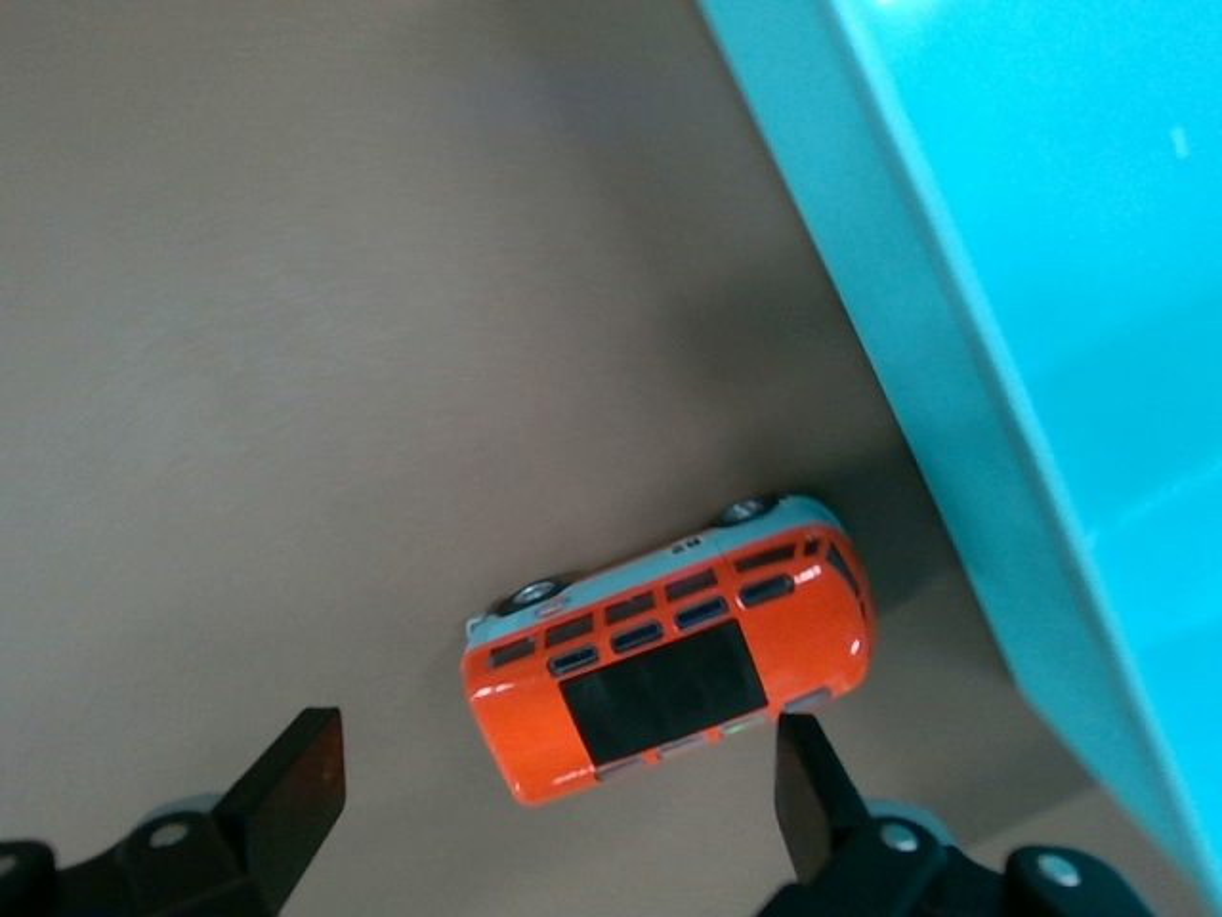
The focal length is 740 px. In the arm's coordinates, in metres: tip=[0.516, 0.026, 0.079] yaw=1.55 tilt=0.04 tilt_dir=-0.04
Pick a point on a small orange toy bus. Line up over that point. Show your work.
Small orange toy bus: pixel (604, 673)
Where the gripper would land: (573, 665)
Error right in the picture ~ 0.009 m
Error up in the picture ~ -0.002 m
Picture right, in the arm's axes = (cos(yaw), sin(yaw)) = (cos(1.55), sin(1.55)) = (0.021, 1.000)
Picture up, in the arm's axes = (-sin(yaw), cos(yaw)) = (-1.000, 0.021)
Move = error right * picture right + error up * picture up = 0.009 * (0.021, 1.000) + (-0.002) * (-1.000, 0.021) = (0.002, 0.009) m
Target = tip + move = (0.516, 0.026) + (0.002, 0.009) = (0.518, 0.035) m
Length of the move = sqrt(0.002**2 + 0.009**2) = 0.009 m
Lined up before the move (within 0.02 m)? 0.009 < 0.02, so yes
